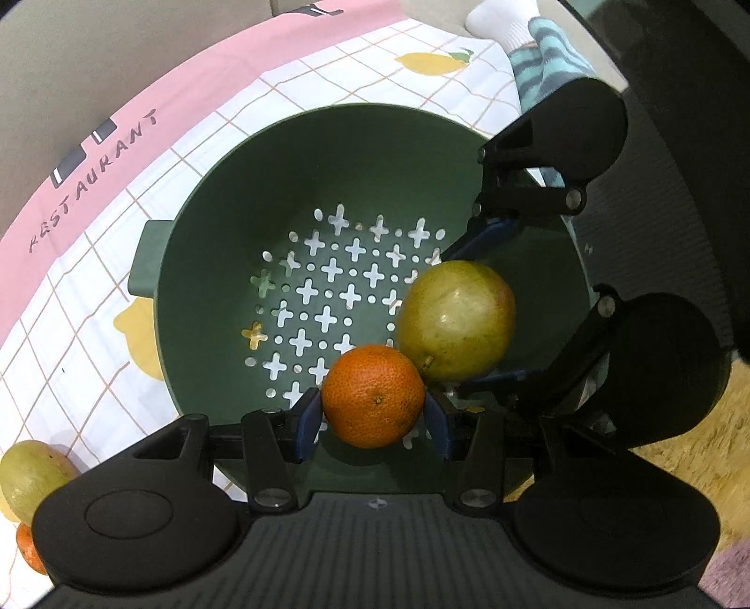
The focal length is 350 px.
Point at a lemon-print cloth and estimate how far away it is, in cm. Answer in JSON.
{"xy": [82, 381], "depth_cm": 16.8}
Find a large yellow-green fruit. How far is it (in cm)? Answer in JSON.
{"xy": [457, 315], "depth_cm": 15.4}
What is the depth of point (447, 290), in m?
0.16
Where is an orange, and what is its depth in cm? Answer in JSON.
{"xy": [373, 389], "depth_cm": 13.3}
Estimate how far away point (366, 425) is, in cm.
13.2
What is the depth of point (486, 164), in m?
0.15
